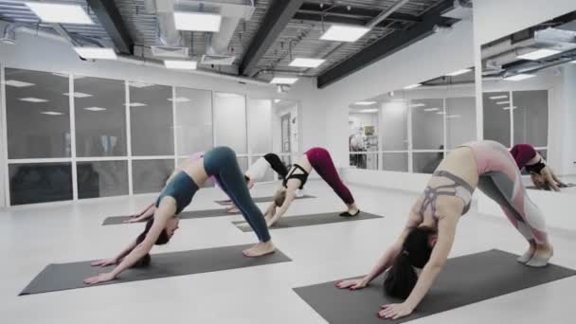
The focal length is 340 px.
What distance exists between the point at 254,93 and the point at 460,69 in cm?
625

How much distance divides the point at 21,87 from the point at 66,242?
4834 millimetres

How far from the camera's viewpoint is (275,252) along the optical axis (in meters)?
3.45

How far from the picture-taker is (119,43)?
7070 mm

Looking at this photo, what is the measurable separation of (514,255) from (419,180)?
4.73m

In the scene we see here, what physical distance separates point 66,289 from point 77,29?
6.20 m

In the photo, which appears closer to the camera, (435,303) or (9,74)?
(435,303)

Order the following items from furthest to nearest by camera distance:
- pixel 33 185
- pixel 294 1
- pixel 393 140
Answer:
pixel 393 140, pixel 33 185, pixel 294 1

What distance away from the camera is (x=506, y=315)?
6.69 ft

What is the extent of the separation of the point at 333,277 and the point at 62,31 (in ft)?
20.9

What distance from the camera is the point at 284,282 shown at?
2668 mm

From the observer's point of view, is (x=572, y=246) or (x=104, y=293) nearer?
(x=104, y=293)

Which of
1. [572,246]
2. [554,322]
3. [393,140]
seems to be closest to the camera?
[554,322]

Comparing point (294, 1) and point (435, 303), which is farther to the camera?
point (294, 1)

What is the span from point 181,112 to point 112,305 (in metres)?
7.77

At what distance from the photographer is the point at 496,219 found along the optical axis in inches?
188

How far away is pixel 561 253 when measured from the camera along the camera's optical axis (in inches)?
126

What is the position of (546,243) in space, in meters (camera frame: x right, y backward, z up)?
(2.15, -2.85, -0.68)

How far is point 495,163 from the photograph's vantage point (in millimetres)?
2445

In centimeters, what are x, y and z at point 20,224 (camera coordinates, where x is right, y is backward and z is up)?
(-412, -527, -96)

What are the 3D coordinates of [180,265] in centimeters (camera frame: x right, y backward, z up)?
(-98, -313, -95)

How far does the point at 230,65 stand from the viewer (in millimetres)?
9969

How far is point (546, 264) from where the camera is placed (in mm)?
2824
